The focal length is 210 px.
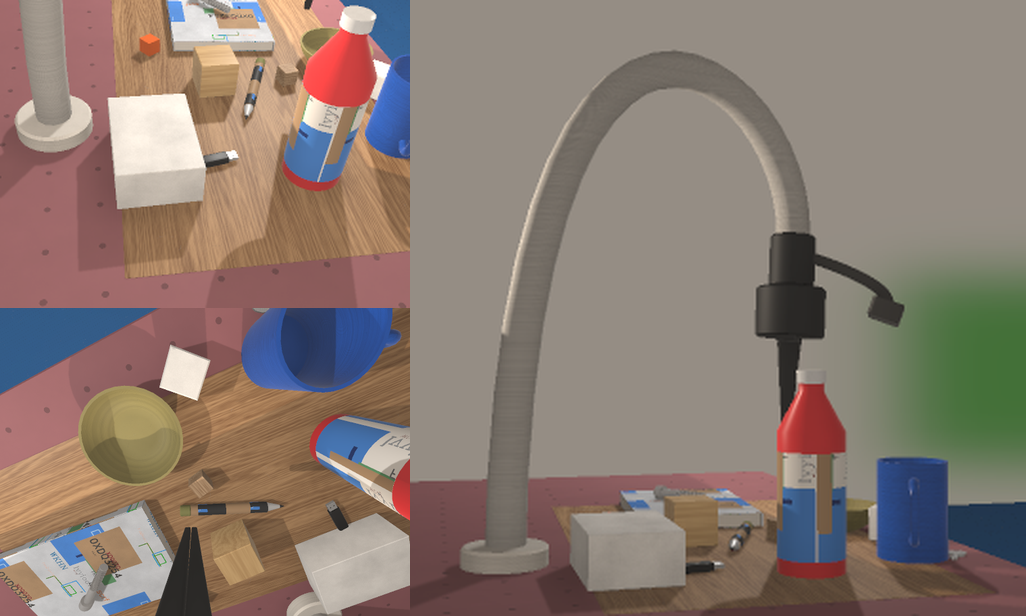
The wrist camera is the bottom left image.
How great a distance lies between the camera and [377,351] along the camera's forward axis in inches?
5.60

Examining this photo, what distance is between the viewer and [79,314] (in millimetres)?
782

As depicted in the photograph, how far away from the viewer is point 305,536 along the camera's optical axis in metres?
0.326

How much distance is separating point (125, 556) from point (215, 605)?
18.8 cm

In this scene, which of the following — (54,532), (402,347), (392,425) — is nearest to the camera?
(392,425)

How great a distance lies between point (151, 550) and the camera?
0.973 feet

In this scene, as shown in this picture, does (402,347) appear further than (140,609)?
No

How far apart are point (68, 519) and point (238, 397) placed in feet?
0.920

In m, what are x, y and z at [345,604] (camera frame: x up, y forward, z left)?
(-0.205, 0.308, -0.203)

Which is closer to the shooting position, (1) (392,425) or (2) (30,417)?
(1) (392,425)

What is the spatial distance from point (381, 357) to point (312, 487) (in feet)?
0.569

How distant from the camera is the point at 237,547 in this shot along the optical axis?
0.265m

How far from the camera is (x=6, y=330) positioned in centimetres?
78.6

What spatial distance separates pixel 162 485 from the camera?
282 mm

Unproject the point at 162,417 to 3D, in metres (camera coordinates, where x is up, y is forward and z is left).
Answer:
(0.051, 0.242, 0.049)

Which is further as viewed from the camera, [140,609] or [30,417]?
[140,609]

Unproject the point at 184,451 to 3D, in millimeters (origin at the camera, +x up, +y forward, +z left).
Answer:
(13, 267, 27)

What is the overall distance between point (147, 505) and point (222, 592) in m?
0.206

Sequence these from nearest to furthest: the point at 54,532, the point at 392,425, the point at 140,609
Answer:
1. the point at 392,425
2. the point at 54,532
3. the point at 140,609

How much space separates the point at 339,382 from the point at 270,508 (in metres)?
0.181

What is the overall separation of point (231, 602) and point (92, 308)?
1028 mm

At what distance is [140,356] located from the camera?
226 millimetres

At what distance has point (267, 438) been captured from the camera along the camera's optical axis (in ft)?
0.875
